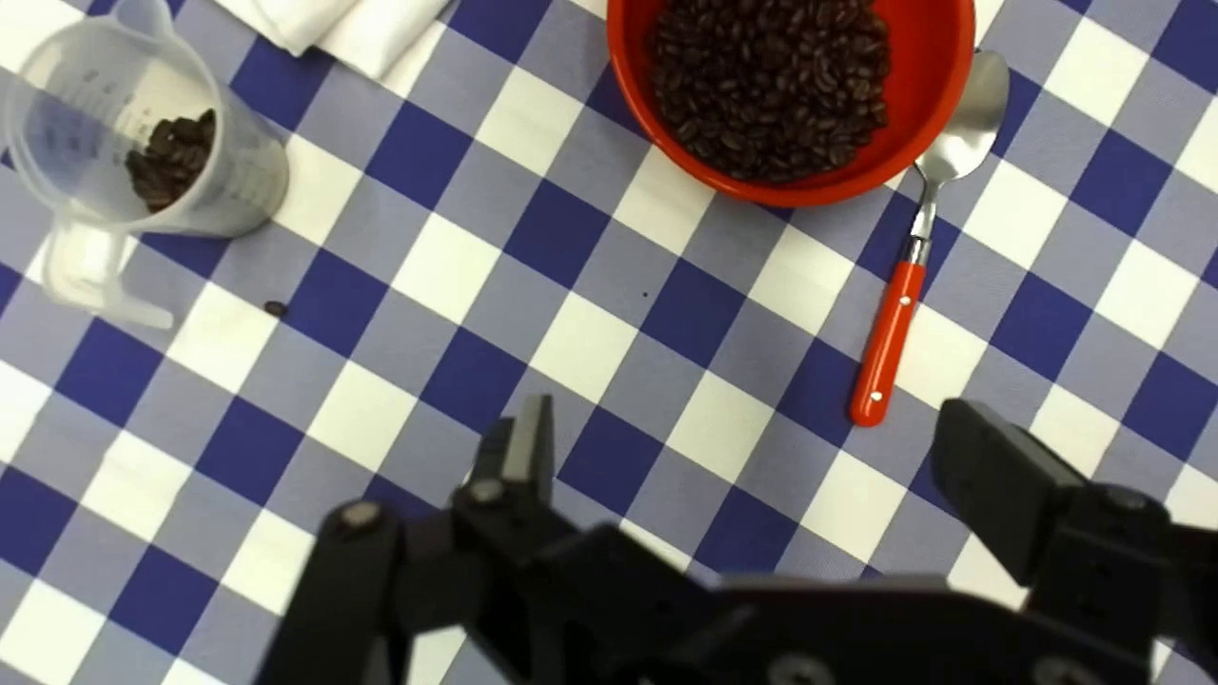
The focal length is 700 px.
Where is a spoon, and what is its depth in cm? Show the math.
Location: (957, 150)
Endpoints: (850, 413), (994, 52)
Span in the image = sqrt((994 - 850)**2 + (413 - 52)**2) = 389 px
Physical span ~ 20.1 cm
Distance = focal length * physical span / span in the image = 700 * 20.1 / 389 = 36.2 cm
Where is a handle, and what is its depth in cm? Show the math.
Location: (877, 377)
Endpoints: (863, 425), (916, 238)
Span in the image = sqrt((916 - 863)**2 + (425 - 238)**2) = 194 px
Physical span ~ 10.0 cm
Distance = focal length * physical span / span in the image = 700 * 10.0 / 194 = 36.1 cm
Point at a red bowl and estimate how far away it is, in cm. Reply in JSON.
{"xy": [924, 98], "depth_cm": 33.0}
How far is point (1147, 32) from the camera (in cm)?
36.7
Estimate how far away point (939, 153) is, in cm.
36.4
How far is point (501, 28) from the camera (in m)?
0.362
